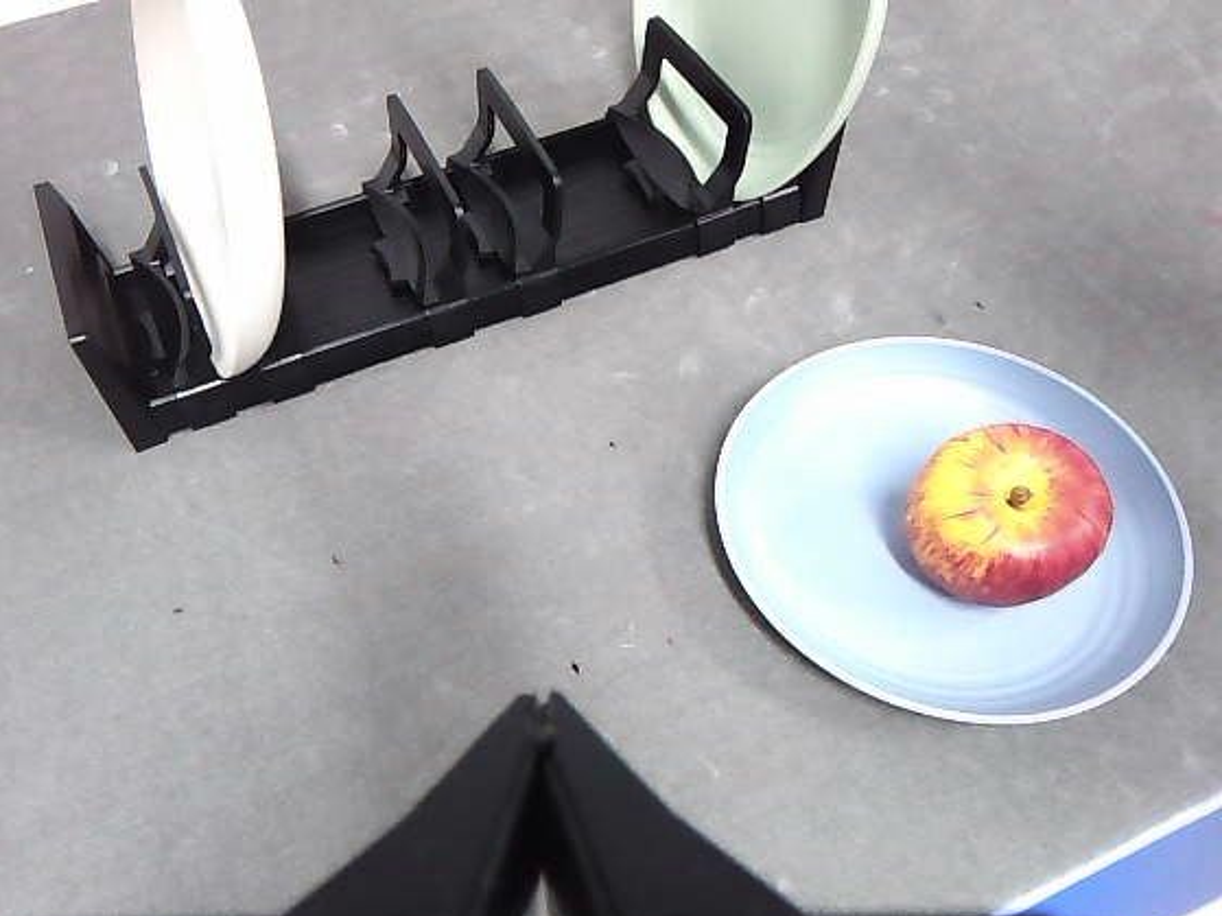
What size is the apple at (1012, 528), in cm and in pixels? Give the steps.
Real span ≈ 7.3 cm
Opposite edges: (987, 426), (1030, 600)
Span in pixels = √((1030 − 987)² + (600 − 426)²) = 179 px
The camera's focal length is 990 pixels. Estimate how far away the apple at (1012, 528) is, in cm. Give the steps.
Distance from the camera = focal length × real span / span in pixels = 990 × 7.3 / 179 = 40.4 cm
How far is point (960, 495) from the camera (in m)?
0.40
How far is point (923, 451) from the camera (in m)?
0.47
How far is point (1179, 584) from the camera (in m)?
0.41
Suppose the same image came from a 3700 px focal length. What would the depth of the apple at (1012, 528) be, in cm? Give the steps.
Distance from the camera = focal length × real span / span in pixels = 3700 × 7.3 / 179 = 150.9 cm
